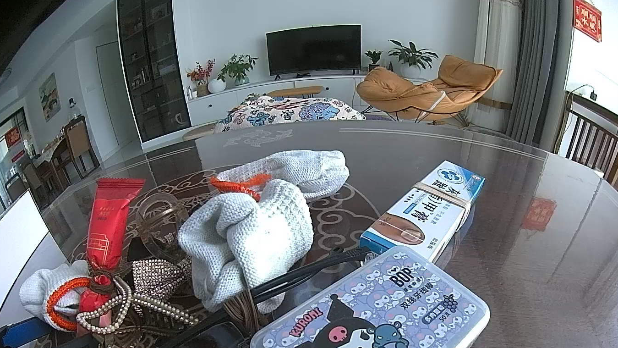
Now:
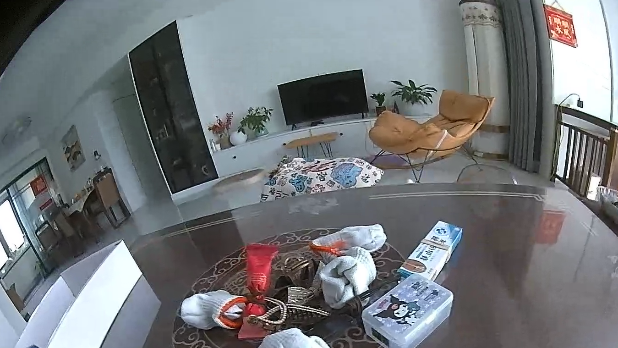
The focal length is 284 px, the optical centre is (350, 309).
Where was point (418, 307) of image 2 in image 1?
[405, 345]
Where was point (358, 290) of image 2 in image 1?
[255, 277]
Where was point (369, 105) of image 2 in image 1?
[362, 63]
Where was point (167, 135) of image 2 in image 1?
[144, 81]
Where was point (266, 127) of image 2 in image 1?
[248, 76]
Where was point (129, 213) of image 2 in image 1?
[99, 163]
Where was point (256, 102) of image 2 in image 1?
[242, 50]
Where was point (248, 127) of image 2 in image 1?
[229, 75]
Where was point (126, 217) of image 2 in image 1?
[95, 167]
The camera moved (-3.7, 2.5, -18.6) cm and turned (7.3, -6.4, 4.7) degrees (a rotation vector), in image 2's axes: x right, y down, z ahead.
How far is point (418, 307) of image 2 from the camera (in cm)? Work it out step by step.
Match in image 1: (405, 345)
Lens distortion: small
Corrected for the turn = (405, 345) rotated by (-7.3, 6.4, -4.7) degrees = (445, 378)
Shift in y = 378 − 307 = 71 px
Pixels from centre = 378 − 309 = 69 px
Depth = (focal length × move down − pixels from centre × move ahead) / shift = (284 × 2.5 − 69 × (-18.6)) / 71 = (710 − (-1283.4)) / 71 = 1993.4 / 71 = 28.1 cm
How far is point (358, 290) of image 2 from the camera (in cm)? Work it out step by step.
Match in image 1: (255, 277)
Lens distortion: small
Corrected for the turn = (255, 277) rotated by (-7.3, 6.4, -4.7) degrees = (289, 320)
Shift in x = 289 − 358 = -69 px
Pixels from centre = 289 − 350 = -61 px
Depth = (focal length × move right − pixels from centre × move ahead) / shift = (284 × (-3.7) − (-61) × (-18.6)) / (-69) = (-1050.8 − 1134.6) / (-69) = -2185.4 / (-69) = 31.7 cm
